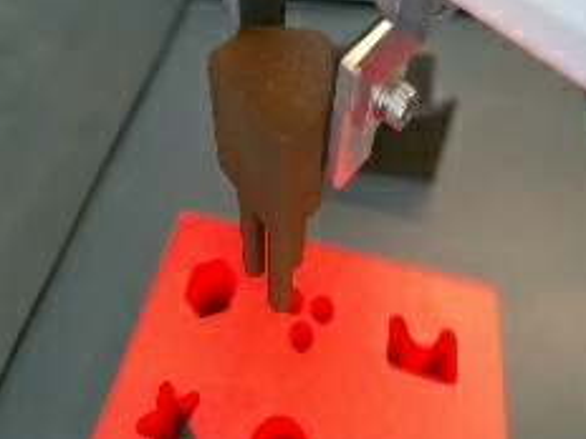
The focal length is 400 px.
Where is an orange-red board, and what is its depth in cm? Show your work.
Position in the image: (387, 384)
Opposite edges: (122, 364), (501, 364)
Size in the image = 501 - 122 = 379 px
Physical size: about 23.6 cm
Distance = focal length * physical size / size in the image = 400 * 23.6 / 379 = 24.9 cm
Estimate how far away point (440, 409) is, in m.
0.23
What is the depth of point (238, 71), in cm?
12.8
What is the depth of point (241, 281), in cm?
27.7
